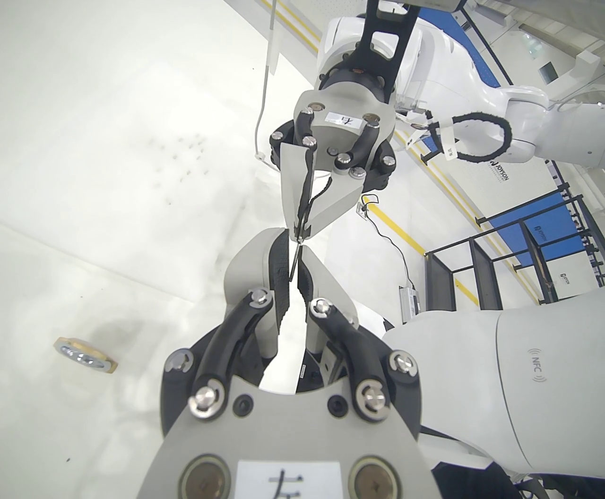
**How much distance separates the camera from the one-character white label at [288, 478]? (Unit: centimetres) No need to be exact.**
5 centimetres

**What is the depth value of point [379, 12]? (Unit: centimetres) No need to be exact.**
14 centimetres

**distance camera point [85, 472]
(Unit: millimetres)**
148 millimetres

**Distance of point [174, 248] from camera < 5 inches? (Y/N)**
N

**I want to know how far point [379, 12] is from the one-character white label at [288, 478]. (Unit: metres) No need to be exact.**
0.23 metres

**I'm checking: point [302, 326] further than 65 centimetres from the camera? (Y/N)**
N

